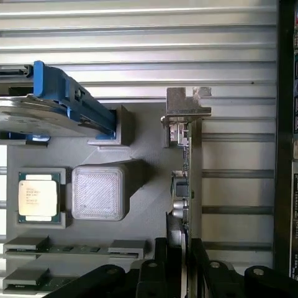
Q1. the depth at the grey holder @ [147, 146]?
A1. about 266 millimetres

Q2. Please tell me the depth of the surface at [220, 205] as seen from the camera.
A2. about 263 millimetres

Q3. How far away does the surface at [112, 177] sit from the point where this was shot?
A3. about 125 millimetres

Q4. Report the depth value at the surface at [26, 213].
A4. about 261 millimetres

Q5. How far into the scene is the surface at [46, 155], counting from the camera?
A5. about 276 millimetres

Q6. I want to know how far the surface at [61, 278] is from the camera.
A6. about 269 millimetres

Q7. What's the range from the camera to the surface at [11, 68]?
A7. about 296 millimetres

